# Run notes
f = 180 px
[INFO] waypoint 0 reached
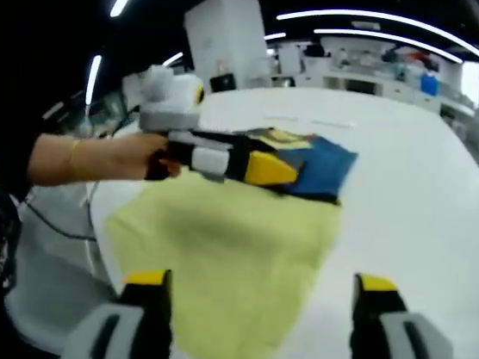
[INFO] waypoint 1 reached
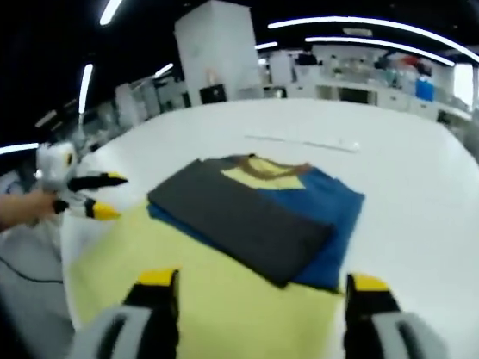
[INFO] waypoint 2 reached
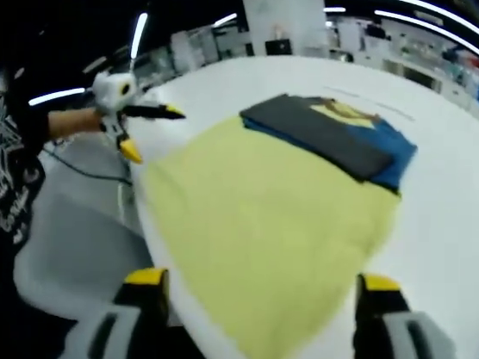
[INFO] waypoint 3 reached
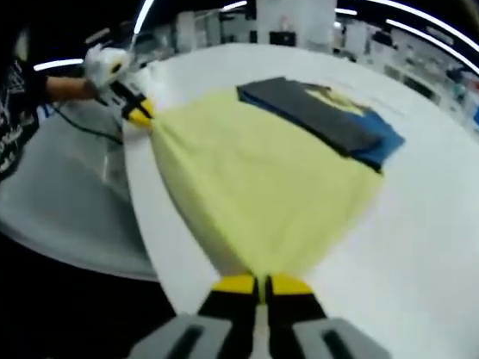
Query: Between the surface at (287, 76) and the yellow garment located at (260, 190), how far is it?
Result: 437 mm
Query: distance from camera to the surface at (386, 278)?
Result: 100 mm
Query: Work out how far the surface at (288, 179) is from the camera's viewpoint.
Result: 176 mm
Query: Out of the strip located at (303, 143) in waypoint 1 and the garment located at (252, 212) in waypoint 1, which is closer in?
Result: the garment
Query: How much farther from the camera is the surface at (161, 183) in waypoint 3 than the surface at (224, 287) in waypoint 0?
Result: 49 mm
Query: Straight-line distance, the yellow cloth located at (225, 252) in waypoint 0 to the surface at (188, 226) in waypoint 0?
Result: 75 mm
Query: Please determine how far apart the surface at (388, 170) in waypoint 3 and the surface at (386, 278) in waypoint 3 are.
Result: 151 mm
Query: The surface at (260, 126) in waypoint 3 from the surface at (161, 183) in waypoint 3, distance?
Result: 158 mm
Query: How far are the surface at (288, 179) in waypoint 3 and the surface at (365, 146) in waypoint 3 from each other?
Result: 141 mm
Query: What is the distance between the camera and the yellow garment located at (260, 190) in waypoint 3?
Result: 169 mm
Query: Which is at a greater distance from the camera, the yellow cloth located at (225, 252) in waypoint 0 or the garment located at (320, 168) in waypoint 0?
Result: the garment
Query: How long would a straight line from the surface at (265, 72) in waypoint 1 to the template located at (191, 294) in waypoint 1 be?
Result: 2739 mm
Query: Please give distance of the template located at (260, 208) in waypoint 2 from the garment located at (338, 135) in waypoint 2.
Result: 183 mm
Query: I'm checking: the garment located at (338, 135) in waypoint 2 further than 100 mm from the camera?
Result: yes
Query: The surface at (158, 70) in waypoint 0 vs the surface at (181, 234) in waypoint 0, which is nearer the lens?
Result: the surface at (158, 70) in waypoint 0
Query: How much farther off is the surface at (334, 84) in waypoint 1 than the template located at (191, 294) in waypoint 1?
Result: 1707 mm
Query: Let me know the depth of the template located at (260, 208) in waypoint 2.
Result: 203 mm
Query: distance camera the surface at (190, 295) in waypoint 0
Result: 155 mm
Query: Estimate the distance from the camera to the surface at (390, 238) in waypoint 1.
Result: 145 mm
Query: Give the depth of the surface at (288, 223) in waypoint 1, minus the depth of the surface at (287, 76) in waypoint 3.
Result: -251 mm
